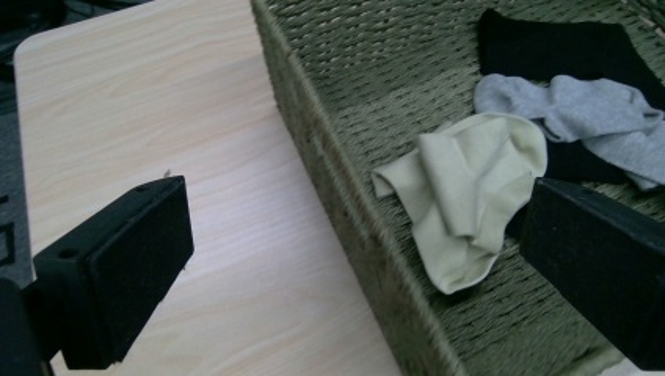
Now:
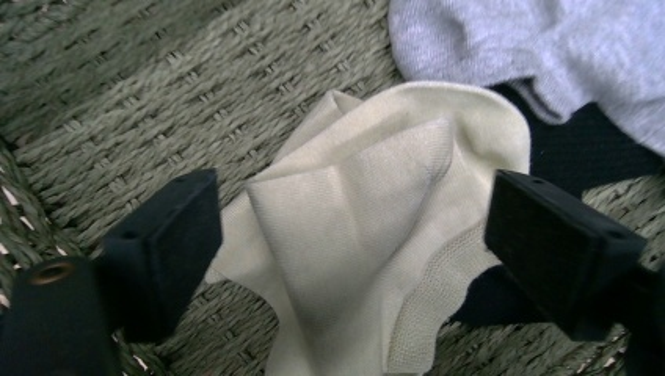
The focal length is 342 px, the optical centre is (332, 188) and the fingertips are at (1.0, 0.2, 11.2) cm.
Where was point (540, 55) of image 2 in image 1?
[547, 114]
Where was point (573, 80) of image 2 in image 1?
[566, 127]
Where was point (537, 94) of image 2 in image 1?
[546, 126]
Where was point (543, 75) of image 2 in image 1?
[549, 120]
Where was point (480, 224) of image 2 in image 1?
[523, 177]
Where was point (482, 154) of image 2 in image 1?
[522, 148]
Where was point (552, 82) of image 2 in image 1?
[554, 124]
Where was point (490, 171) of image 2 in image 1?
[527, 156]
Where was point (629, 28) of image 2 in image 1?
[588, 108]
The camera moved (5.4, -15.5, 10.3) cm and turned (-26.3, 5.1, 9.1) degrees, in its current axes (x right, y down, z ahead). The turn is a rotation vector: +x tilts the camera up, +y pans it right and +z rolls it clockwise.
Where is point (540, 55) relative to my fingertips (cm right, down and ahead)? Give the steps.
In image 1: (547, 114)
Lens distortion: small
Corrected for the turn = (547, 114) rotated by (26.3, -5.1, -9.1) degrees = (526, -115)
Parallax in y = -115 - 55 = -170 px
Pixels from centre = -115 - 188 = -303 px
Depth = (focal length * move down - pixels from centre * move ahead) / parallax = (342 * (-15.5) - (-303) * 10.3) / (-170) = (-5301 - (-3120.9)) / (-170) = -2180.1 / (-170) = 12.8 cm
Right of the camera = (x - centre x) * depth / focal length = (540 - 332) * 12.8 / 342 = 7.8 cm
Down from the camera = (y - centre y) * depth / focal length = (55 - 188) * 12.8 / 342 = -5.0 cm
From the fingertips = (right, down, depth) - fingertips = (7.8, -5.0, 12.8) - (1.0, 0.2, 11.2) = (6.8, -5.2, 1.6) cm
Between the fingers? no
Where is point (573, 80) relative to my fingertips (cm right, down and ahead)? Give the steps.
In image 1: (566, 127)
Lens distortion: small
Corrected for the turn = (566, 127) rotated by (26.3, -5.1, -9.1) degrees = (545, -98)
Parallax in y = -98 - 80 = -178 px
Pixels from centre = -98 - 188 = -286 px
Depth = (focal length * move down - pixels from centre * move ahead) / parallax = (342 * (-15.5) - (-286) * 10.3) / (-178) = (-5301 - (-2945.8)) / (-178) = -2355.2 / (-178) = 13.2 cm
Right of the camera = (x - centre x) * depth / focal length = (573 - 332) * 13.2 / 342 = 9.3 cm
Down from the camera = (y - centre y) * depth / focal length = (80 - 188) * 13.2 / 342 = -4.2 cm
From the fingertips = (right, down, depth) - fingertips = (9.3, -4.2, 13.2) - (1.0, 0.2, 11.2) = (8.3, -4.4, 2.0) cm
Between the fingers? no
